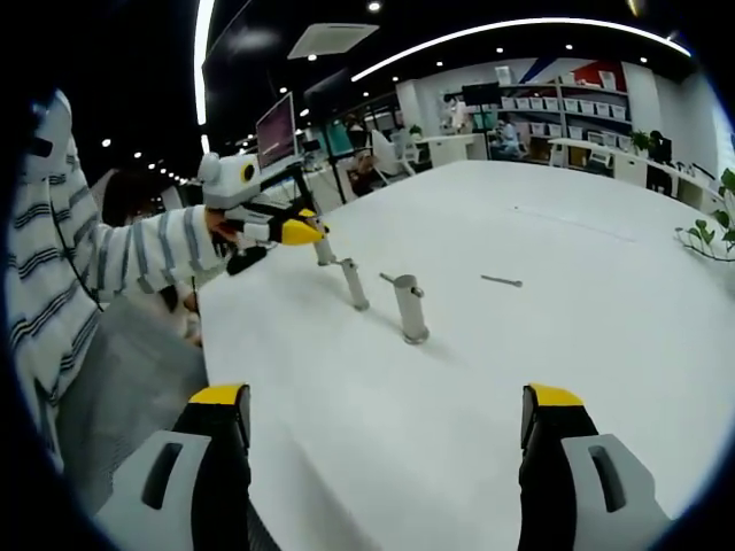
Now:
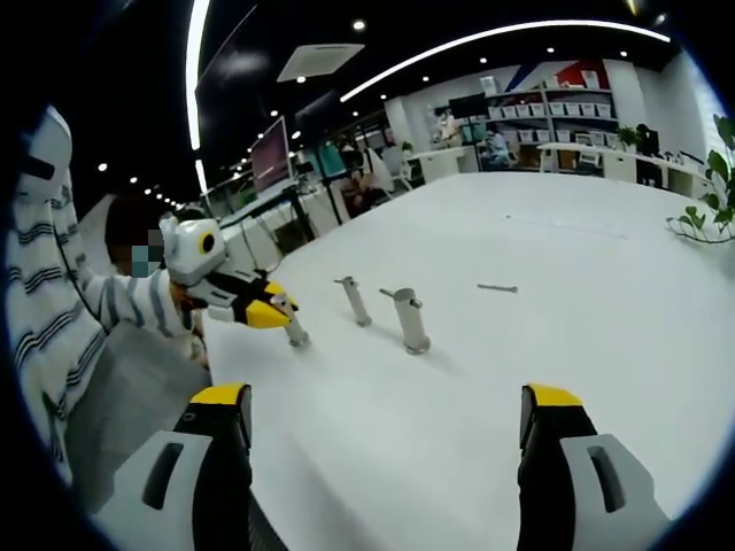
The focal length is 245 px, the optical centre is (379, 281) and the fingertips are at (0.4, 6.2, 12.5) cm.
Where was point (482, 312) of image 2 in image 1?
[484, 304]
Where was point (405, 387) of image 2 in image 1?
[401, 378]
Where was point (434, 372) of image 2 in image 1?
[433, 363]
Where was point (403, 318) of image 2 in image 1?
[403, 306]
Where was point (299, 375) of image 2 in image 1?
[293, 358]
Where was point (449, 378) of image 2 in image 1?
[448, 370]
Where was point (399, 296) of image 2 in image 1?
[399, 283]
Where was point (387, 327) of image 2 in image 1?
[385, 314]
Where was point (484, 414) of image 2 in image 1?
[482, 410]
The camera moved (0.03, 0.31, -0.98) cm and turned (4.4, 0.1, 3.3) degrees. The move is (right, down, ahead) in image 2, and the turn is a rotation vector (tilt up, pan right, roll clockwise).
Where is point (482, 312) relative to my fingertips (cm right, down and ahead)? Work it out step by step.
Same point in image 1: (484, 304)
Lens distortion: small
Corrected for the turn = (484, 304) rotated by (-4.4, -0.1, -3.3) degrees = (486, 317)
Shift in y = 317 - 312 = 5 px, too small to triangulate
Depth by eye ~ 24.8 cm
Right of the camera ~ 11.2 cm
Down from the camera ~ 3.4 cm
From the fingertips = (right, down, depth) - fingertips = (11.2, 3.4, 24.8) - (0.4, 6.2, 12.5) = (10.8, -2.8, 12.3) cm
Between the fingers? no
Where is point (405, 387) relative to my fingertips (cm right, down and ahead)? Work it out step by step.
Same point in image 1: (401, 378)
Lens distortion: too large to triangulate
Depth by eye ~ 19.8 cm
Right of the camera ~ 2.3 cm
Down from the camera ~ 9.2 cm
From the fingertips = (right, down, depth) - fingertips = (2.3, 9.2, 19.8) - (0.4, 6.2, 12.5) = (1.9, 3.0, 7.3) cm
Between the fingers? no
